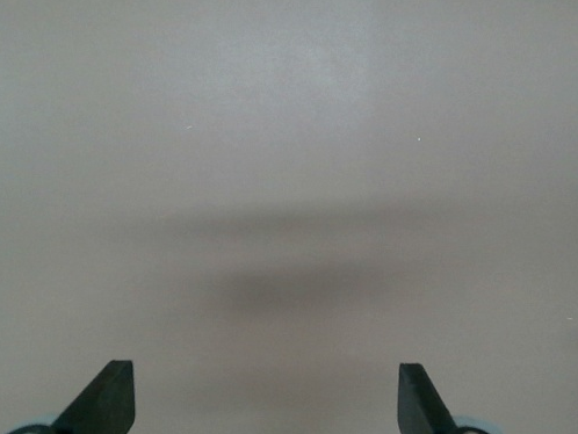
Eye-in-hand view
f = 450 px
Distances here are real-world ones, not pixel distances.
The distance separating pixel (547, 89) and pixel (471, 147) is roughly 4 inches.
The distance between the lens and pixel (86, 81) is 21 inches.
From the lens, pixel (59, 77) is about 21 inches away.
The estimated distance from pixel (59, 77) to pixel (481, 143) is 20 inches.
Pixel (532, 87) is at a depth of 20 inches.
